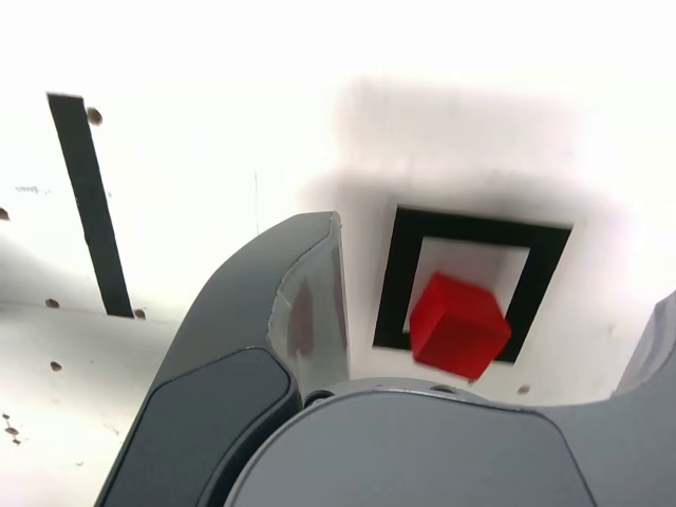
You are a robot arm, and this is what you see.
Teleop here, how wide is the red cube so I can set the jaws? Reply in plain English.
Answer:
About 57 mm across.
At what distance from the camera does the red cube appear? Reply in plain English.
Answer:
I'd say 219 mm.
